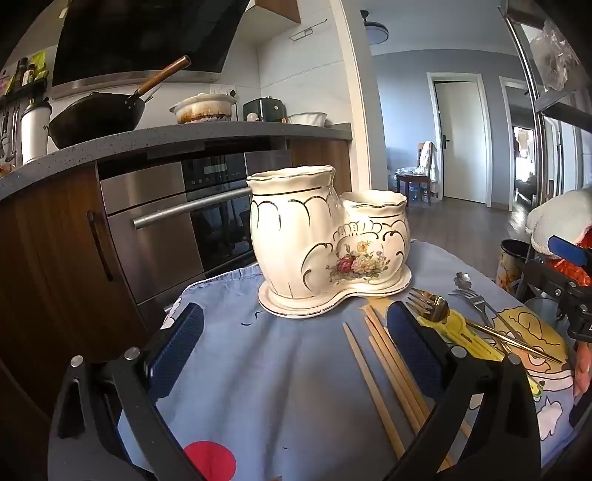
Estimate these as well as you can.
Operator: Depth estimate for the surface at (394, 97), please.
Robot: about 276.8 cm
Operator: Is the surface at (447, 162) nearer to the point the photo was taken from than the surface at (160, 301)?
Robot: no
Operator: Has the surface at (164, 288) got more than 67 cm of space between it and the camera?
Robot: no
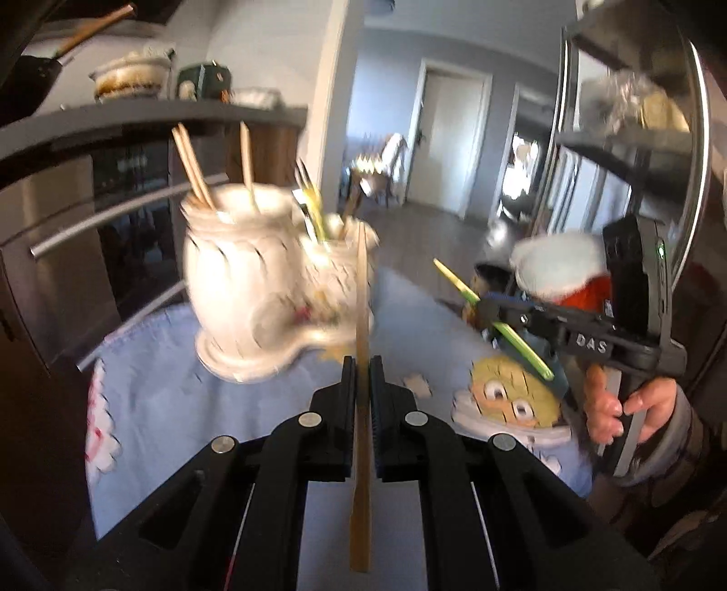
Operator: Depth estimate for the surface at (214, 91), please.
Robot: about 76.6 cm
Operator: Is the surface at (597, 276) nearer to the point the photo was taken from than the surface at (406, 308)?
Robot: no
Operator: Has the surface at (224, 381) got more than 9 cm of space between it and the camera?
Robot: yes
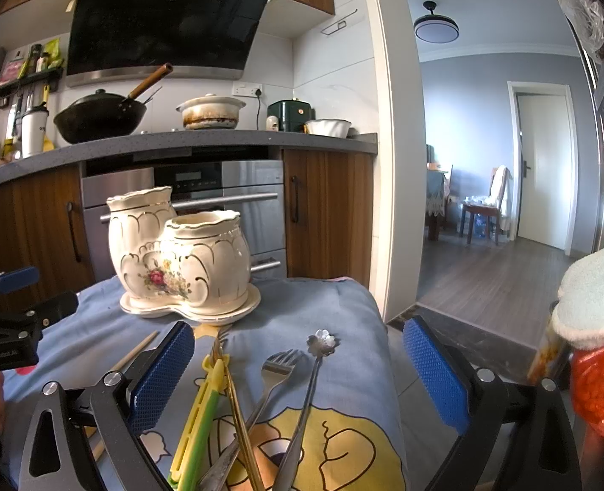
Operator: Depth estimate for the surface at (262, 394), please.
Robot: about 17.5 cm
Operator: Is the surface at (237, 227) nearer to the point the photo was taken from than the surface at (388, 320)?
Robot: yes
Operator: Has the surface at (429, 403) got more than 110 cm of space between it and the camera?
Robot: no
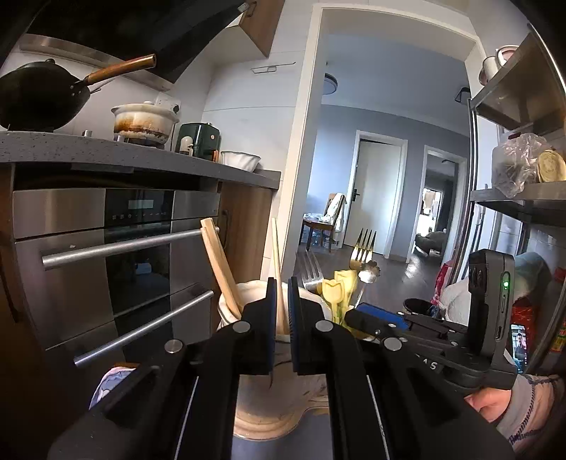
Operator: Depth estimate for the surface at (442, 327), please.
Robot: about 15.9 cm
Operator: Is the surface at (344, 89) nearer to the point the photo was taken from than the surface at (242, 368)?
Robot: no
Operator: Has the surface at (346, 247) got more than 300 cm of space between it and the camera?
Robot: yes
